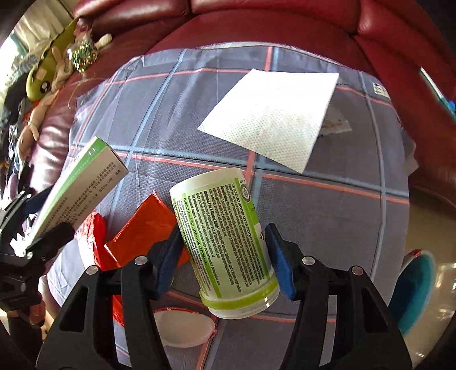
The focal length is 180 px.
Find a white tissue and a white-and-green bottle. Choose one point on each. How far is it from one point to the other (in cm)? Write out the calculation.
White tissue: pixel (271, 114), depth: about 17.7 cm
White-and-green bottle: pixel (225, 242), depth: about 8.7 cm
Difference across the image: about 11.8 cm
Depth difference = 17.7 - 8.7 = 9.0 cm
Distance = sqrt(difference across the image^2 + depth difference^2) = sqrt(11.8^2 + 9.0^2) = 14.8 cm
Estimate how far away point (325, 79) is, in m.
0.15
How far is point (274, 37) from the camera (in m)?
0.31
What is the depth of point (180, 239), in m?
0.10
